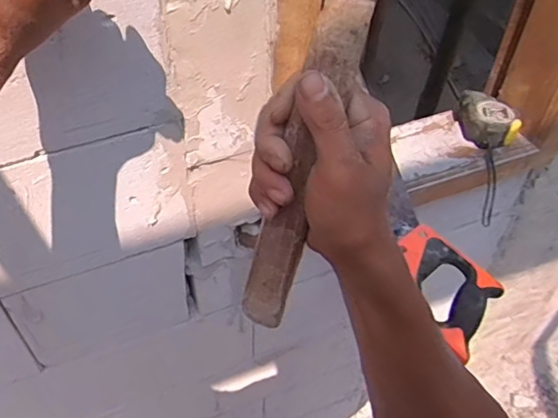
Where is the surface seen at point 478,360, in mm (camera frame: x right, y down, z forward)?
(515, 387, 1525)

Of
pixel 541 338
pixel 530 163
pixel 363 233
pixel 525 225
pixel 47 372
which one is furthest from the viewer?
pixel 541 338

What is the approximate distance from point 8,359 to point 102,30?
518mm

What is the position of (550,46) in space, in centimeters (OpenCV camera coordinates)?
(36.7, -22.7, 74.1)

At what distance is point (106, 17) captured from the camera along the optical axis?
40.9 centimetres

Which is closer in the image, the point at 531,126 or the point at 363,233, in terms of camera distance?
the point at 363,233

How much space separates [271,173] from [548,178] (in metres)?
0.756

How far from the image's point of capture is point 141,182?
0.564 metres

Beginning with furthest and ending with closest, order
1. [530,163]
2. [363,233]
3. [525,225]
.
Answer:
[525,225] → [530,163] → [363,233]

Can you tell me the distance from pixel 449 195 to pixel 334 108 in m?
0.667

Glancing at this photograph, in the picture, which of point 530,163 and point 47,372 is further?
point 530,163

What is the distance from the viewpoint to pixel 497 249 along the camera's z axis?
1082 millimetres

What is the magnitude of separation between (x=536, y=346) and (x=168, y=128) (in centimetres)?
145.6

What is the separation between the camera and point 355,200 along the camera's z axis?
30.5 cm

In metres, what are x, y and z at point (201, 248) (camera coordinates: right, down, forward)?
(-0.107, 0.050, 0.702)

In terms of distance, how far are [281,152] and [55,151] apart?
27.2cm

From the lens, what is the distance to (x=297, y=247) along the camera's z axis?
0.369m

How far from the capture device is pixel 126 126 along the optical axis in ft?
1.647

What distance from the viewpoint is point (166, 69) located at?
47.1 cm

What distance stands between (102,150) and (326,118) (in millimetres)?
503

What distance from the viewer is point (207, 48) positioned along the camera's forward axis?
18.71 inches

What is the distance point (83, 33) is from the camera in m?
0.412
